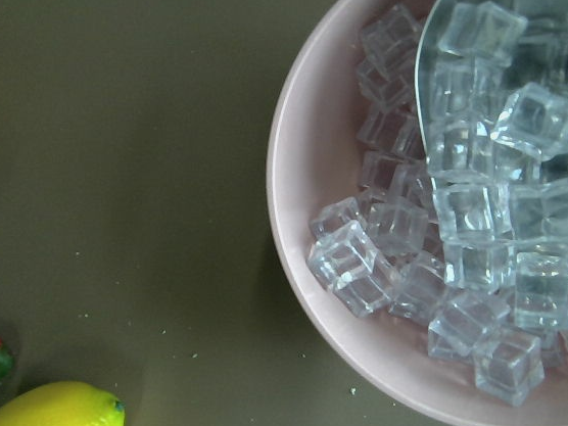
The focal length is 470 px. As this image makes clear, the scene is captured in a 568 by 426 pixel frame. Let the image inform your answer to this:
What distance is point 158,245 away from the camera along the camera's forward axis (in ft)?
0.983

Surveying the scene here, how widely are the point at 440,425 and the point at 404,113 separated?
7.32 inches

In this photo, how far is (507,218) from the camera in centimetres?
19.0

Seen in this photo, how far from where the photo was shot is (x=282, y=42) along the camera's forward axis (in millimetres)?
291

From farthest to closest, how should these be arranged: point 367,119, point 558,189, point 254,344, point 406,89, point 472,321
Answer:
1. point 254,344
2. point 367,119
3. point 406,89
4. point 472,321
5. point 558,189

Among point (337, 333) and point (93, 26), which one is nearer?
point (337, 333)

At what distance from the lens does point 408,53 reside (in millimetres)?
216

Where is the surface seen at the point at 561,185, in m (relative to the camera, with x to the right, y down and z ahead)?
(0.109, -0.011, 0.182)

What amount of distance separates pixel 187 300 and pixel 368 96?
0.164 metres

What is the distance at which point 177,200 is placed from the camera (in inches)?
11.75

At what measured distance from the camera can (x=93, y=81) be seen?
12.00 inches

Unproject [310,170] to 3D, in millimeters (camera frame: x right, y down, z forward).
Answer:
(13, -21, 233)

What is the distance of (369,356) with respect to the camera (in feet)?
0.664

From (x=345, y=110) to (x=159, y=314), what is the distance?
169 mm

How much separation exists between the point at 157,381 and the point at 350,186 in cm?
17.2

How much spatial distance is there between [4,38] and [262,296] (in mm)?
236

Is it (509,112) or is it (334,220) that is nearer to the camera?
(509,112)

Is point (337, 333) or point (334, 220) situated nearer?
point (337, 333)

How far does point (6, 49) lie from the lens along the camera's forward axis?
31.1 cm

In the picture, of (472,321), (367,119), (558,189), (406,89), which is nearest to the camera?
(558,189)

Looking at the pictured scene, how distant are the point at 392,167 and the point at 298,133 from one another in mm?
67

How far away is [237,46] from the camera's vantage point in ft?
0.966

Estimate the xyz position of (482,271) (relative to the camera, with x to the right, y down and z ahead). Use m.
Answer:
(0.083, 0.024, 0.195)
